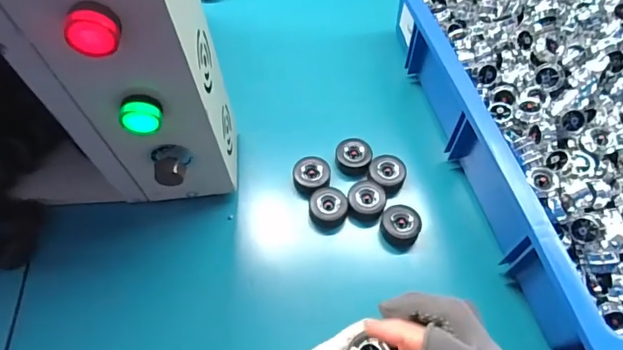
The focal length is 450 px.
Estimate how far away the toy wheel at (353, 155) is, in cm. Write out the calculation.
Endpoints: (353, 138), (353, 176)
True size: about 4.1 cm
Size in the image = 176 - 138 = 38 px
Distance from the camera = focal length * true size / size in the image = 450 * 4.1 / 38 = 48.6 cm
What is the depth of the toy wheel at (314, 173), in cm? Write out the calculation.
Endpoints: (310, 156), (310, 195)
True size: about 4.0 cm
Size in the image = 195 - 156 = 39 px
Distance from the camera = focal length * true size / size in the image = 450 * 4.0 / 39 = 46.2 cm
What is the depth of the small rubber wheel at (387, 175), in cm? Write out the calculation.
Endpoints: (372, 159), (402, 185)
True size: about 4.1 cm
Size in the image = sqrt((402 - 372)^2 + (185 - 159)^2) = 40 px
Distance from the camera = focal length * true size / size in the image = 450 * 4.1 / 40 = 46.1 cm
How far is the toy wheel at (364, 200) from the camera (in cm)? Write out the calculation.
Endpoints: (366, 179), (366, 221)
True size: about 4.1 cm
Size in the image = 221 - 179 = 42 px
Distance from the camera = focal length * true size / size in the image = 450 * 4.1 / 42 = 43.9 cm
